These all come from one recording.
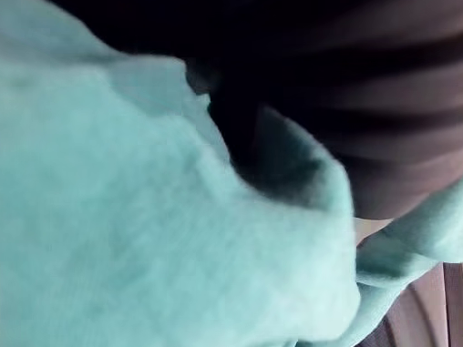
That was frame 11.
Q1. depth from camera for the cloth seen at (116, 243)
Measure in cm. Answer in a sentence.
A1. The camera is 4.4 centimeters from the cloth seen at (116, 243).

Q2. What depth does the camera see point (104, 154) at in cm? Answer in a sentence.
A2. It's about 4.4 centimeters away.

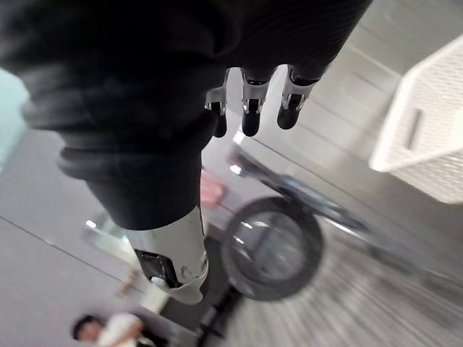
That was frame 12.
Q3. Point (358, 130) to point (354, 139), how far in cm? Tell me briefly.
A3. Around 2.1 centimeters.

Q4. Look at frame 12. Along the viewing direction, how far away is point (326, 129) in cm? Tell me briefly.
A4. Close to 47.4 centimeters.

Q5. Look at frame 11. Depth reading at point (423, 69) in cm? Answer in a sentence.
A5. It's 4.8 centimeters away.

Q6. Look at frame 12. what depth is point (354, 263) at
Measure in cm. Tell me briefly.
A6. Maybe 87.8 centimeters.

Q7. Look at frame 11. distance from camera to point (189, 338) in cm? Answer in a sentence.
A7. It's roughly 4.6 centimeters from the lens.

